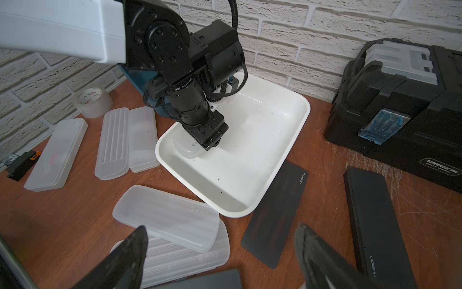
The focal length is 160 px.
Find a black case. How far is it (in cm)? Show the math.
Location: (274, 212)
Opposite edges: (257, 258), (296, 164)
Span in the image = sqrt((296 - 257)**2 + (258 - 164)**2) = 102 px
Physical span ~ 19.7 cm
Distance = focal length * physical span / span in the image = 160 * 19.7 / 102 = 30.9 cm
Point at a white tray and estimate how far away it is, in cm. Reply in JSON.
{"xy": [249, 175], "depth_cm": 38.2}
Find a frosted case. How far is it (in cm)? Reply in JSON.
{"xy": [187, 149], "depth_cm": 38.7}
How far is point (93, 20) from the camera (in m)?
0.130
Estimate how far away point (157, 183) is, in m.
0.390
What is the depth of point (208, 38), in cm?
20.7
